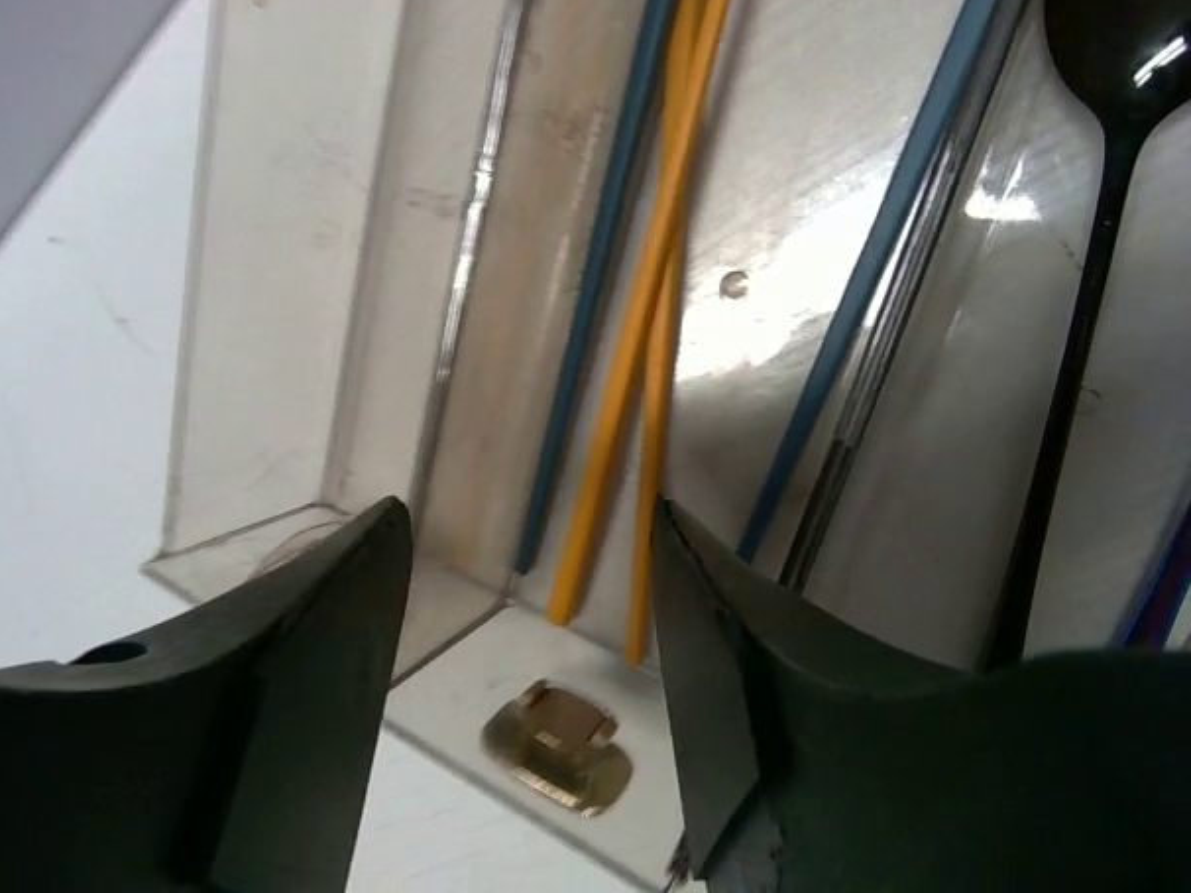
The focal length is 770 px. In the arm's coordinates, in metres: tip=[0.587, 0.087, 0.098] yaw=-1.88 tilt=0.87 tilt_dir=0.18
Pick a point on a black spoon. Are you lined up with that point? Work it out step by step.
Black spoon: pixel (1083, 343)
Spot straight below the gripper: (655, 466)
Gap right in the picture ≈ 0.093 m
Gap up in the picture ≈ 0.035 m
Picture right, in the arm's axes = (cos(yaw), sin(yaw)) = (cos(-1.88), sin(-1.88)) = (-0.304, -0.953)
Picture up, in the arm's axes = (-sin(yaw), cos(yaw)) = (0.953, -0.304)
Move = gap right × picture right + gap up × picture up = 0.093 × (-0.304, -0.953) + 0.035 × (0.953, -0.304) = (0.005, -0.099) m
Goal = tip + move = (0.587, 0.087) + (0.005, -0.099) = (0.592, -0.012) m
Distance to move = √(0.005² + (-0.099)²) = 0.099 m
Lined up (within 0.02 m)? 0.099 ≥ 0.02, so no
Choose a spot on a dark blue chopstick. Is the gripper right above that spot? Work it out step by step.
Dark blue chopstick: pixel (602, 264)
Spot straight below the gripper: (655, 466)
Gap right in the picture ≈ -0.016 m
Gap up in the picture ≈ 0.053 m
Picture right, in the arm's axes = (cos(yaw), sin(yaw)) = (cos(-1.88), sin(-1.88)) = (-0.304, -0.953)
Picture up, in the arm's axes = (-sin(yaw), cos(yaw)) = (0.953, -0.304)
Move = gap right × picture right + gap up × picture up = -0.016 × (-0.304, -0.953) + 0.053 × (0.953, -0.304) = (0.055, -0.001) m
Goal = tip + move = (0.587, 0.087) + (0.055, -0.001) = (0.642, 0.086) m
Distance to move = √(0.055² + (-0.001)²) = 0.055 m
Lined up (within 0.02 m)? 0.055 ≥ 0.02, so no
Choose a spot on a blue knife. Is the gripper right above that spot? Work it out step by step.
Blue knife: pixel (875, 254)
Spot straight below the gripper: (655, 466)
Gap right in the picture ≈ 0.051 m
Gap up in the picture ≈ 0.054 m
Picture right, in the arm's axes = (cos(yaw), sin(yaw)) = (cos(-1.88), sin(-1.88)) = (-0.304, -0.953)
Picture up, in the arm's axes = (-sin(yaw), cos(yaw)) = (0.953, -0.304)
Move = gap right × picture right + gap up × picture up = 0.051 × (-0.304, -0.953) + 0.054 × (0.953, -0.304) = (0.036, -0.065) m
Goal = tip + move = (0.587, 0.087) + (0.036, -0.065) = (0.623, 0.022) m
Distance to move = √(0.036² + (-0.065)²) = 0.074 m
Lined up (within 0.02 m)? 0.074 ≥ 0.02, so no
